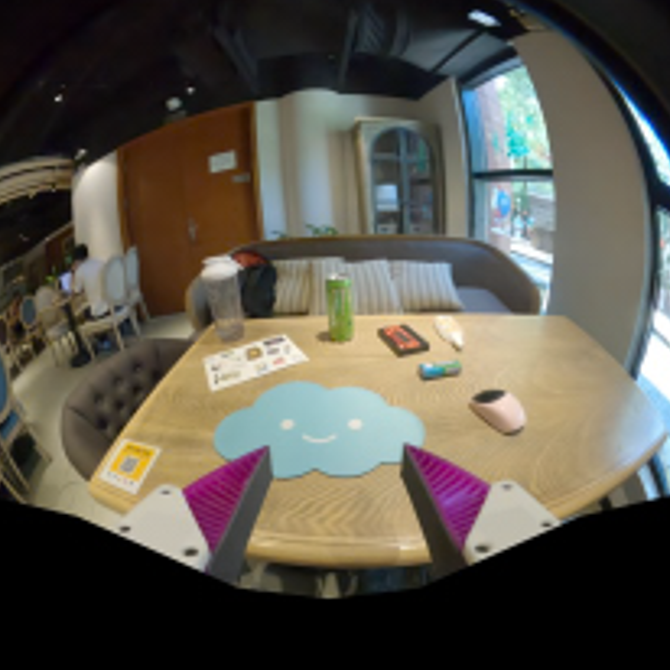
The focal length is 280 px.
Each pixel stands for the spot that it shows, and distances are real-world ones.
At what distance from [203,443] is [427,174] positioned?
117.30 inches

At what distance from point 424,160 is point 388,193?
58.6 centimetres

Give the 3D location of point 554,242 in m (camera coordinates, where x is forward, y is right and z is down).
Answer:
(1.142, 1.213, -0.517)

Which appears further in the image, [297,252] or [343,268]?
[297,252]

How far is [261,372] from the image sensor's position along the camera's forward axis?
0.564 meters

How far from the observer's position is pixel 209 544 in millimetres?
63

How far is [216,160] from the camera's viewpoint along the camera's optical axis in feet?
8.445

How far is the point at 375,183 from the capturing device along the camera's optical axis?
7.934ft

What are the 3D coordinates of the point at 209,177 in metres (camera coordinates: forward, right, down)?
(2.642, -1.409, -1.805)

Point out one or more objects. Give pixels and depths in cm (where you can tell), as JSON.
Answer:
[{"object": "printed sheet", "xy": [252, 359], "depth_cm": 61.4}, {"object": "yellow book", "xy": [125, 469], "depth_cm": 31.4}, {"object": "pale pink mouse", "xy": [499, 408], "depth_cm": 37.8}, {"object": "green bottle", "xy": [339, 304], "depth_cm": 62.2}, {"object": "dark booklet", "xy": [401, 339], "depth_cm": 62.1}, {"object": "wooden table", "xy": [567, 434]}]

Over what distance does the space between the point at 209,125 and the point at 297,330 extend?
3.241 m

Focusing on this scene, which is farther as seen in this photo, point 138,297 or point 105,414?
point 138,297

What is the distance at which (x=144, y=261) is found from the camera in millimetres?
2907

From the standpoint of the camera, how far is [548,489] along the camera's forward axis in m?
0.249

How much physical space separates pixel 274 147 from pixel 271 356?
113.34 inches

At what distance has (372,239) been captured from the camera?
162.2cm

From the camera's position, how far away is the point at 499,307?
50.45 inches

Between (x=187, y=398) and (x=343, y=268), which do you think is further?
(x=343, y=268)
